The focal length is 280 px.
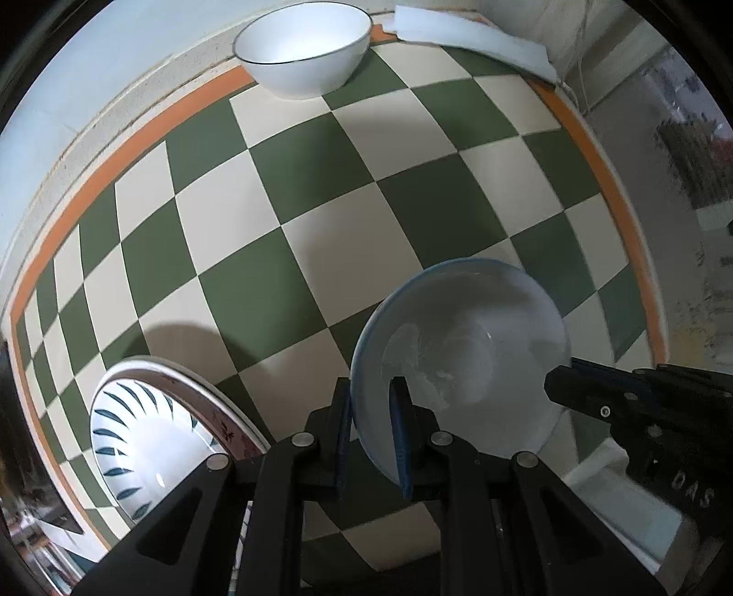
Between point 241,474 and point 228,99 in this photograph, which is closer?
point 241,474

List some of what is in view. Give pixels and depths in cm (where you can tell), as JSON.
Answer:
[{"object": "blue-leaf bowl", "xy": [141, 440], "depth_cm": 15.9}, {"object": "table", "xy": [320, 239], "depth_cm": 18.1}, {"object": "folded white cloth", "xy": [472, 36]}, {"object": "patterned plate", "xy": [228, 404], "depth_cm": 14.5}, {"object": "pale blue-rimmed bowl", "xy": [467, 361], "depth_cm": 15.4}]

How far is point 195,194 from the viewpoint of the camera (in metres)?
0.179

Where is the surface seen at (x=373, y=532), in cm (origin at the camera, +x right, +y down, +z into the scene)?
(0.4, 18.0, 17.6)

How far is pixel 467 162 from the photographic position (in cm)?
18.5

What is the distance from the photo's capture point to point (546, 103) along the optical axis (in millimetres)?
191

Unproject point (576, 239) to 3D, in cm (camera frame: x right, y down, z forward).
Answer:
(17.9, -6.1, 18.7)

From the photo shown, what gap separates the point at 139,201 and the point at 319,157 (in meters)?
0.171

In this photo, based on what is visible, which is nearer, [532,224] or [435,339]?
[435,339]

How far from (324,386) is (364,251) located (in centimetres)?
9.3

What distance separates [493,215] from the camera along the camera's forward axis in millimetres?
185

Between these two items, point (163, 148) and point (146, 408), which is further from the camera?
point (163, 148)

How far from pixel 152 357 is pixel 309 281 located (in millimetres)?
120

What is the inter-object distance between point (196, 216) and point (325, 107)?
5.30 inches

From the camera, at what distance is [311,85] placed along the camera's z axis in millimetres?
161

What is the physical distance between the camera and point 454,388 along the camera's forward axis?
155 millimetres

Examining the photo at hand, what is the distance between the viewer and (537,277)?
18.5cm

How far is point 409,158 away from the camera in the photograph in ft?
0.603
